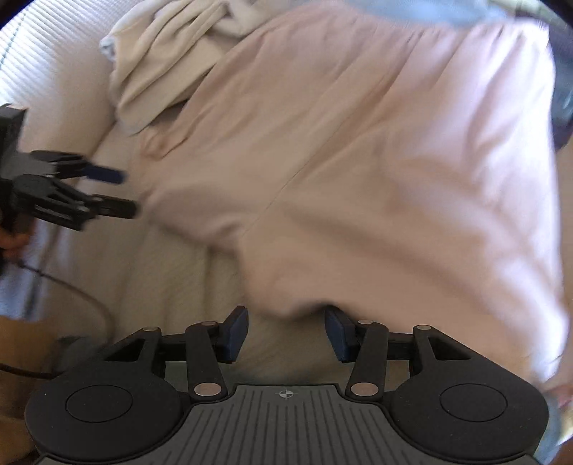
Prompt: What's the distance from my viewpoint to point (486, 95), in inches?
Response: About 5.2 inches

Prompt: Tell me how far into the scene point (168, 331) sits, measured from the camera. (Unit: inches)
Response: About 8.1 inches

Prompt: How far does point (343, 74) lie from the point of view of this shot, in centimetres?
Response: About 20.2 centimetres

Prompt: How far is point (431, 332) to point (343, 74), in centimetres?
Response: About 22.2 centimetres

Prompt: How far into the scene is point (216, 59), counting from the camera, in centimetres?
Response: About 27.3 centimetres

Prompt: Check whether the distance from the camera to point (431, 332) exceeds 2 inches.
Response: Yep

